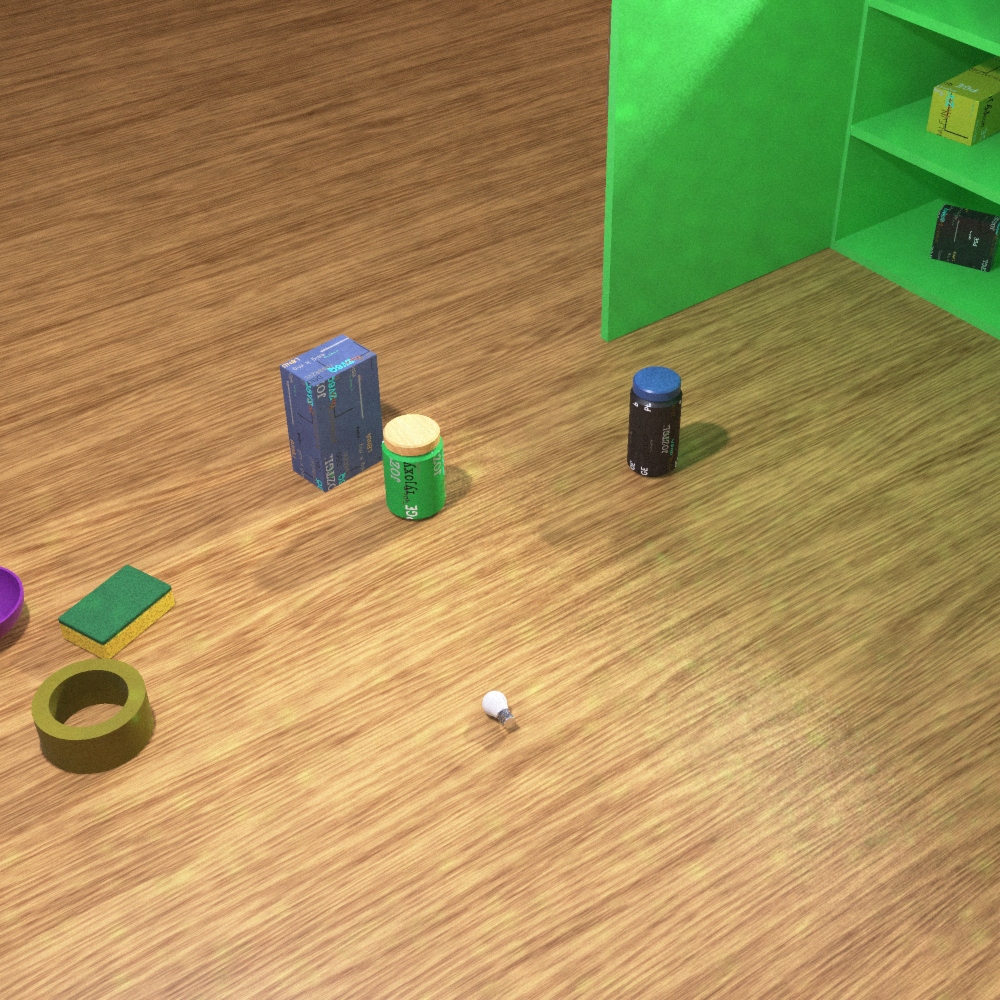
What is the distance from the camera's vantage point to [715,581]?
161.3 cm

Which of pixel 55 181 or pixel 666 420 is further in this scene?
pixel 55 181

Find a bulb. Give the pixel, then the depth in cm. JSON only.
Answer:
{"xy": [498, 708], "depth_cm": 144.4}

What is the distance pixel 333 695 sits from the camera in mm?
1488

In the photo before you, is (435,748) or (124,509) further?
(124,509)

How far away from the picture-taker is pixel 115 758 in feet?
4.626

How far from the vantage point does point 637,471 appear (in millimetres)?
1756

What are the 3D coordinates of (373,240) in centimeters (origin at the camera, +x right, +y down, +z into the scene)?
(-19.1, -39.2, 222.4)

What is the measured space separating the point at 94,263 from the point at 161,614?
80.3 centimetres

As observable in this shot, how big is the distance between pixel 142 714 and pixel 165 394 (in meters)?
0.606

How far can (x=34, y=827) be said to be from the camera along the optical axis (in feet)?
4.469

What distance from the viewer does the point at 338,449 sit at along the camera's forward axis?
1727mm

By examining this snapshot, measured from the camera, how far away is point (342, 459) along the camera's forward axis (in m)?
1.740

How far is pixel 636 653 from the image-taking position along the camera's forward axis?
1528 millimetres

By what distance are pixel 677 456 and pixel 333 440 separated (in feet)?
1.342

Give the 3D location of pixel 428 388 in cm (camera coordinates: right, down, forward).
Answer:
(-9.3, -14.5, 191.3)

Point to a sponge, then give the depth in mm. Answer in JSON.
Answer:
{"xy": [116, 612], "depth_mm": 1546}

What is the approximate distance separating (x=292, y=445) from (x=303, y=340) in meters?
0.300

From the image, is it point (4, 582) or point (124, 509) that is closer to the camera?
point (4, 582)
